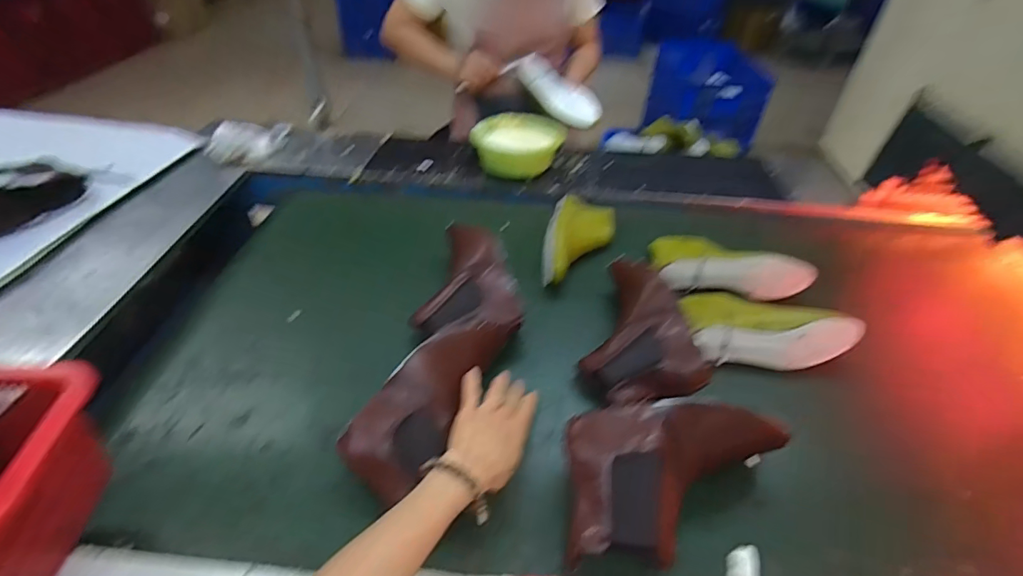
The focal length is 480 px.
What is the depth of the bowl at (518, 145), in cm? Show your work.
Edges: (468, 137), (566, 137)
Real size ≈ 21.9 cm
Size in pixels = 566 − 468 = 98 px
Distance from the camera = focal length × real size ÷ size in pixels = 480 × 21.9 ÷ 98 = 107.3 cm
